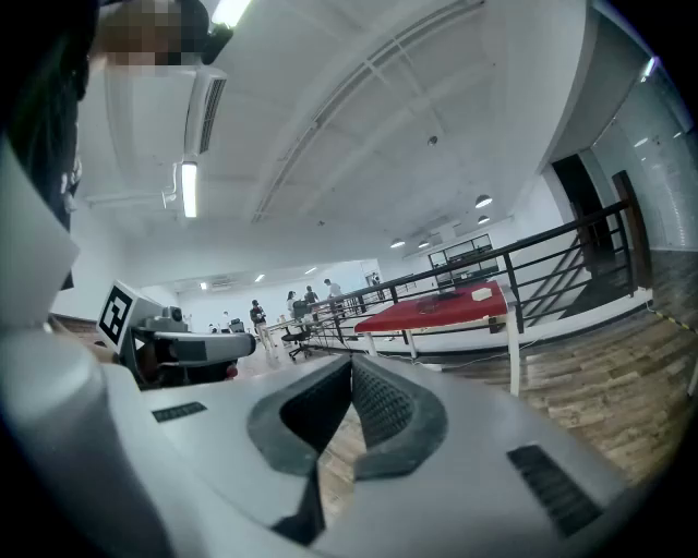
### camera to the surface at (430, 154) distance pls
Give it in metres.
~3.30 m

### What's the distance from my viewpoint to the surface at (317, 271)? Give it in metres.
~6.09 m

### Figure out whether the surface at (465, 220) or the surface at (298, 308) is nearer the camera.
the surface at (298, 308)

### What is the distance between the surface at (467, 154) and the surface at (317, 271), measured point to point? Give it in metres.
~6.11 m

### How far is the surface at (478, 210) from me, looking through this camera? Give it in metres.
~5.44 m

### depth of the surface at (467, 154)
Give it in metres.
~3.26 m

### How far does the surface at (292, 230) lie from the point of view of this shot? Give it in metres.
~4.56 m

